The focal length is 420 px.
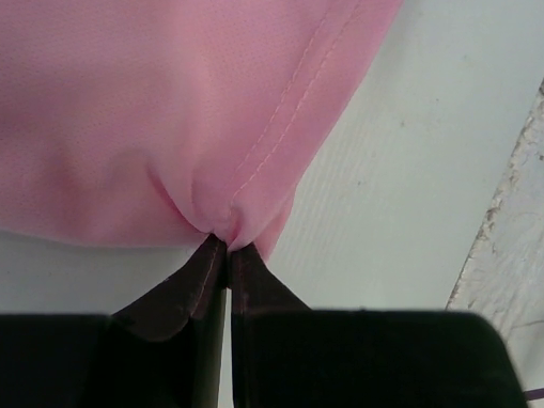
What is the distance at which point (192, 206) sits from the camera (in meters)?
0.138

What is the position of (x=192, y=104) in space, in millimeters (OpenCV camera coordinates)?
(-25, -32, 131)

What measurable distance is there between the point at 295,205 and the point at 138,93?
84 mm

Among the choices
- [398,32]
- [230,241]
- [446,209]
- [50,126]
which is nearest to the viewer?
[50,126]

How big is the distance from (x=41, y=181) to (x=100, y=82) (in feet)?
0.108

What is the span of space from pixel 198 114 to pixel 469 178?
179mm

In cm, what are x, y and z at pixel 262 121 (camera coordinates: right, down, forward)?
(-0.3, -2.9, 14.5)

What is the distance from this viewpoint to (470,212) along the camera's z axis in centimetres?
26.0

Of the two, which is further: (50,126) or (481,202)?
(481,202)

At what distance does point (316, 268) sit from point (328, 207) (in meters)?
0.031

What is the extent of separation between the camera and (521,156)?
269mm

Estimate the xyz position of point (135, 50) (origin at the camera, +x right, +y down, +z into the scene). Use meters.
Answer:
(-0.040, -0.044, 0.117)

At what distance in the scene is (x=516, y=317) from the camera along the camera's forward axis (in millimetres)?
359

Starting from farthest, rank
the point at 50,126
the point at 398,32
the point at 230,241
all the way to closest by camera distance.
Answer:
the point at 398,32 > the point at 230,241 > the point at 50,126

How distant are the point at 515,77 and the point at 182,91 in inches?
7.87

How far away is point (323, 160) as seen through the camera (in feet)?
0.591

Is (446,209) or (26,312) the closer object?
(26,312)

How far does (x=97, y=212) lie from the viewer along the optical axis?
0.126m

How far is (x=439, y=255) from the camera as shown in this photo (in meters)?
0.258

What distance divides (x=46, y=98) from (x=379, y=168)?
0.478 feet

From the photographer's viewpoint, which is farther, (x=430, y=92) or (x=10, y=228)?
(x=430, y=92)

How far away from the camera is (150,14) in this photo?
11.7 centimetres

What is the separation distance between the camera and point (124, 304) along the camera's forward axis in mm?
150
